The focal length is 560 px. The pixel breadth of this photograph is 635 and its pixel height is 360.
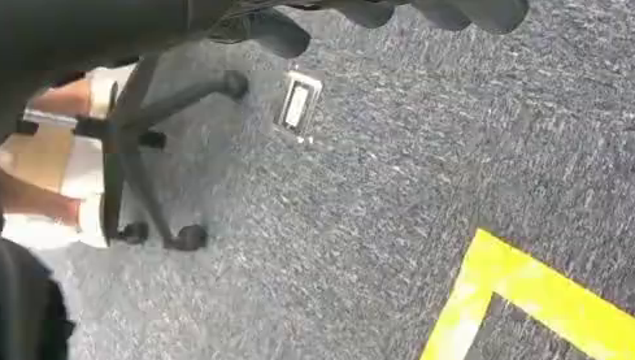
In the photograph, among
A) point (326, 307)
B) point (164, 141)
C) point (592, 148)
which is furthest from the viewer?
point (164, 141)

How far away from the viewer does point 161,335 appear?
895mm

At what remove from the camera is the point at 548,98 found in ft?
1.54

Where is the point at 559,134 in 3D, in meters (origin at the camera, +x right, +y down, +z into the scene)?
(0.210, -0.040, 0.463)

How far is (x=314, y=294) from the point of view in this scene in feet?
2.17

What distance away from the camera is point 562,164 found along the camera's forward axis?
459mm

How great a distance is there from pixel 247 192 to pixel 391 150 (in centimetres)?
24.6

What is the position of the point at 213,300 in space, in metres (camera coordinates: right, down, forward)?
(-0.144, 0.171, 0.803)

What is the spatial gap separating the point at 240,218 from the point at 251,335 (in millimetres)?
155

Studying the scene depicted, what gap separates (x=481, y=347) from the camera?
50.4 cm

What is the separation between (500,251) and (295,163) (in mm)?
293

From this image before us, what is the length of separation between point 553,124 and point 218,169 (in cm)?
48.7

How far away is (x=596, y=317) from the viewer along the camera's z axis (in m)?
0.43

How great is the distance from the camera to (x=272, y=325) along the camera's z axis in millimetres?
712

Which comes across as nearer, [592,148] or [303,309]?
[592,148]

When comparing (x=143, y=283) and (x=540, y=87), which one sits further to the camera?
(x=143, y=283)

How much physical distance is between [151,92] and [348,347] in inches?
21.81

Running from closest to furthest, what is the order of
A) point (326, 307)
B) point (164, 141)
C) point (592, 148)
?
point (592, 148)
point (326, 307)
point (164, 141)

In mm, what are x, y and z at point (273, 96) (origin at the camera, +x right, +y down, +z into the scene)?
(-54, -107, 734)

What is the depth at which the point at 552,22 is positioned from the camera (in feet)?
1.55

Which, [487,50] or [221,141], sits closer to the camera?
[487,50]

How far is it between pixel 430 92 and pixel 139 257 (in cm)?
60.5

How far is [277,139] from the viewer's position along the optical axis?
2.376 ft
